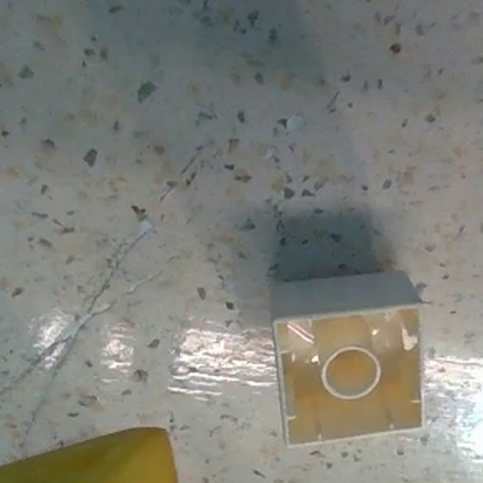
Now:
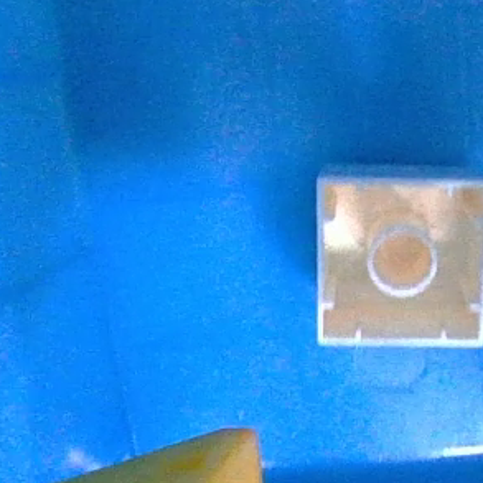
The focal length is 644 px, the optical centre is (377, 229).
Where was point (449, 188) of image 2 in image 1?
moved
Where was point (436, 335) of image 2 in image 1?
moved
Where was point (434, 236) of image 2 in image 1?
moved
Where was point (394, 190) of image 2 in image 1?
moved
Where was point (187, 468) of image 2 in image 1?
on the gripper
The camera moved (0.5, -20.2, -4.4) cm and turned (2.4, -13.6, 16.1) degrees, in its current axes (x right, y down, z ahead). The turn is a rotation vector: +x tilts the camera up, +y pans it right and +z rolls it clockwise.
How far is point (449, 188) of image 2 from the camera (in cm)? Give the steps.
Match in image 1: it moved, so can't triangulate
Estimated depth ≈ 11.4 cm
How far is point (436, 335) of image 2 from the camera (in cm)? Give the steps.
Match in image 1: it moved, so can't triangulate
Estimated depth ≈ 12.1 cm
